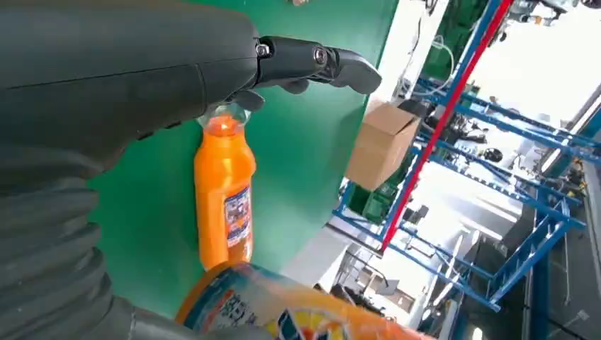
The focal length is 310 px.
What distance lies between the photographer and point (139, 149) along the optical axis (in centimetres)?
32.3

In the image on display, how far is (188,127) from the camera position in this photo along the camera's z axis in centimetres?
37.0

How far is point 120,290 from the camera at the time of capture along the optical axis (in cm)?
38.6
